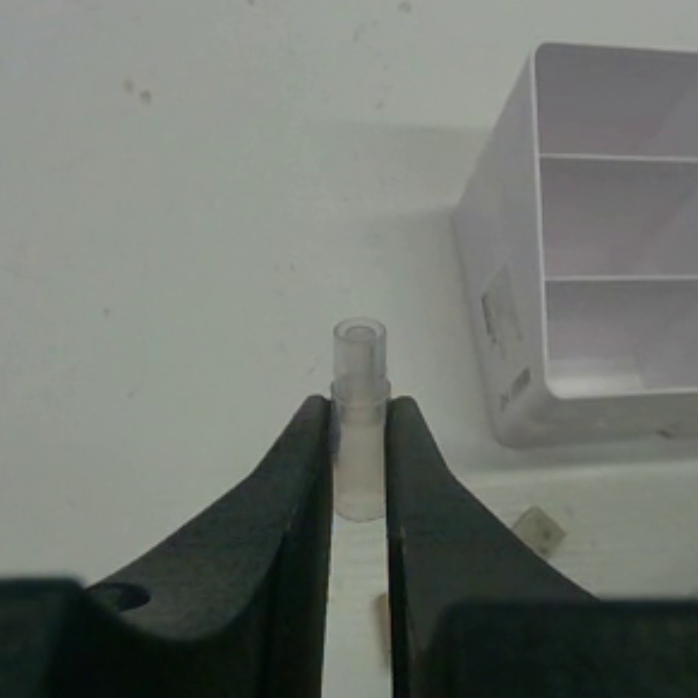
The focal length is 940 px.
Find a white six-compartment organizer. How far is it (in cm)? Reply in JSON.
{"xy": [668, 221], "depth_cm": 46.7}
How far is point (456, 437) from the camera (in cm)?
46.1
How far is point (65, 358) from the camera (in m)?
0.432
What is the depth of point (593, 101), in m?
0.448
